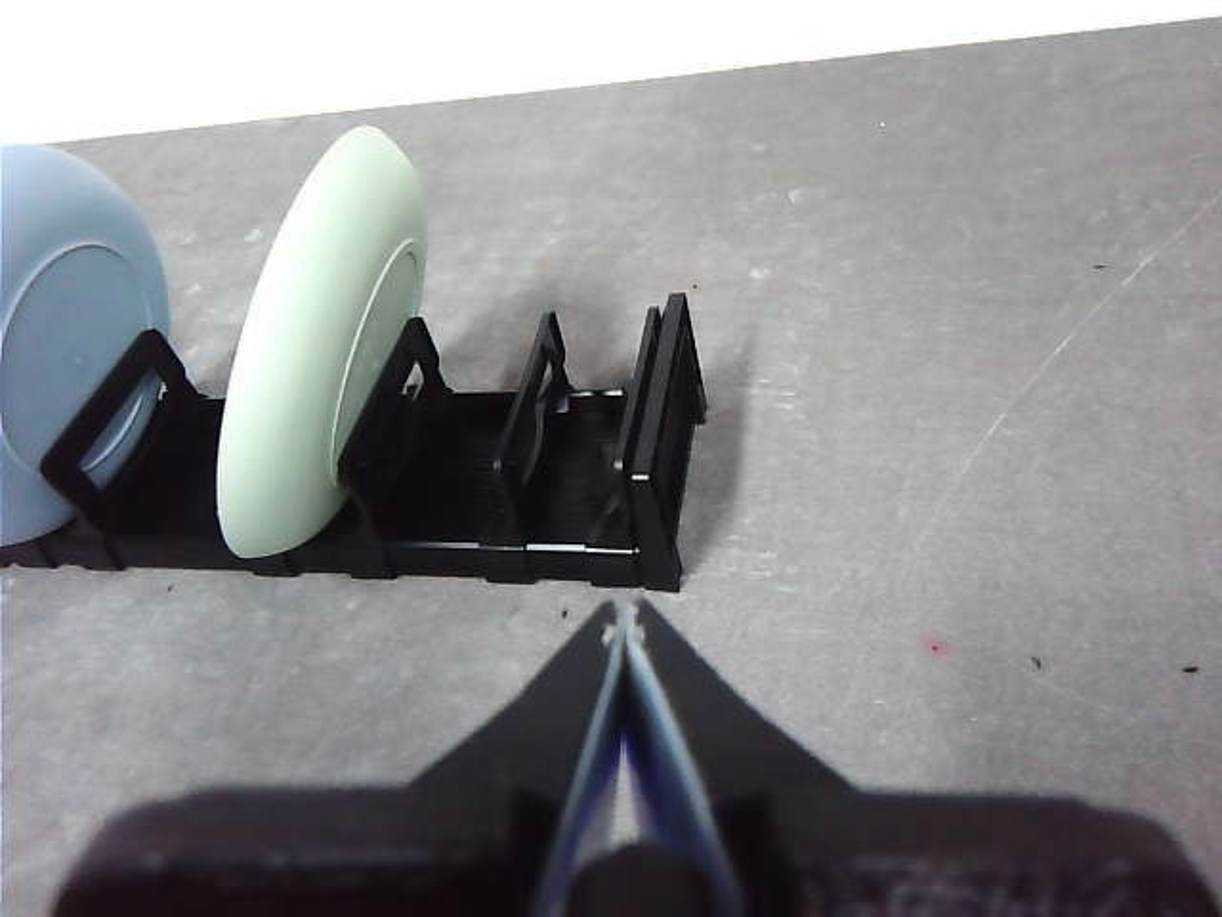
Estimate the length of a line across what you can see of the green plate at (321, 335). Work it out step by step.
Real size ≈ 17.9 cm
Opposite edges: (237, 553), (396, 146)
Apparent size = sqrt((396 - 237)^2 + (553 - 146)^2) = 437 px
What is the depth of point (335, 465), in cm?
36.7
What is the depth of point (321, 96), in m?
0.812
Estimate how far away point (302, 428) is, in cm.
32.4
